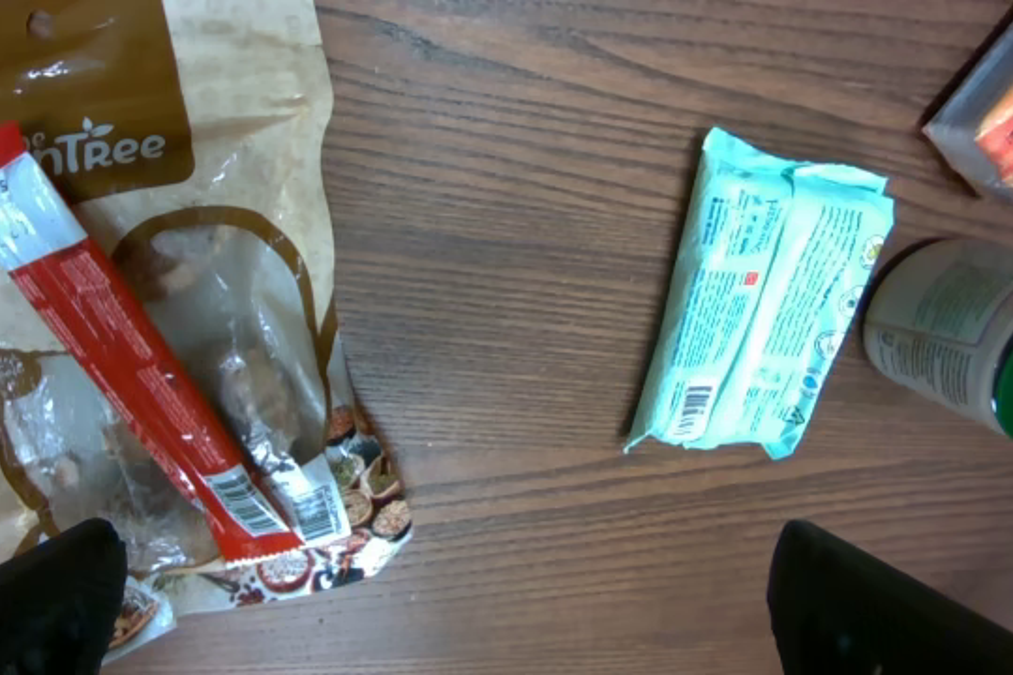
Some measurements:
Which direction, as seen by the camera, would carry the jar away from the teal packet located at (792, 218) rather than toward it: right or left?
right

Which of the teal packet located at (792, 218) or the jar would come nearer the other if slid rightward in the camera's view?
the teal packet

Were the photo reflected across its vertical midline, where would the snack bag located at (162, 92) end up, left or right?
right

